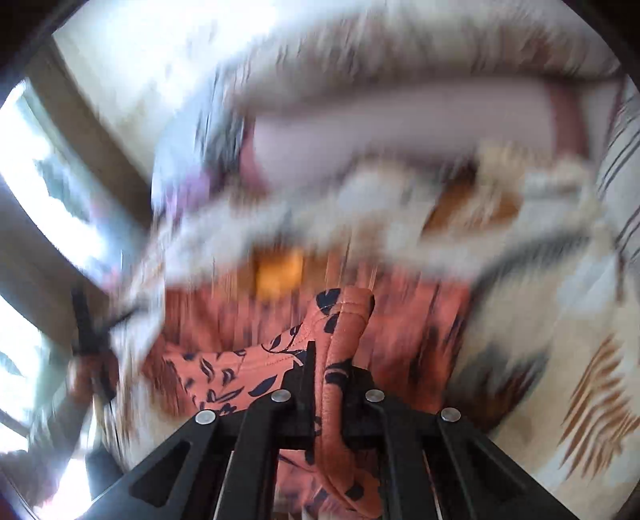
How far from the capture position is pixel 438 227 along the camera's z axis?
295 millimetres

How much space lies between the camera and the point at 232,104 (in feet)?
1.127

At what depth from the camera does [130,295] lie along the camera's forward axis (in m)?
0.589

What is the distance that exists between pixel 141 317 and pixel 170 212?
0.325 meters

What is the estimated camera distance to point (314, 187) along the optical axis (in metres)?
0.485

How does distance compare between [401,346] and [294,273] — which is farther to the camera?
[294,273]

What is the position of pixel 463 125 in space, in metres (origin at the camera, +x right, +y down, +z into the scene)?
(0.221, -0.248, 0.286)

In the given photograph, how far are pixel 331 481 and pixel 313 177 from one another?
497 mm

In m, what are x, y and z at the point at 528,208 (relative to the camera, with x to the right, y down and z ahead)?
(0.285, -0.103, 0.243)

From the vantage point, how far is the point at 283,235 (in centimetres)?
41.6

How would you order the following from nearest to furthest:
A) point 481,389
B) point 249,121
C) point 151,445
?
point 481,389 → point 151,445 → point 249,121

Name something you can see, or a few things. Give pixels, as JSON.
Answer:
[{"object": "orange floral garment", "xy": [344, 320]}]

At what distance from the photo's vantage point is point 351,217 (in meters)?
0.370

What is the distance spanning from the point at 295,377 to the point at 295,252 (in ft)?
0.899

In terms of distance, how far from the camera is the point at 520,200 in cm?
25.6

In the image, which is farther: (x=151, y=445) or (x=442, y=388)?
(x=151, y=445)

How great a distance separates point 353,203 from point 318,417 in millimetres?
363

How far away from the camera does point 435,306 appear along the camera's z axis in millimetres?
216
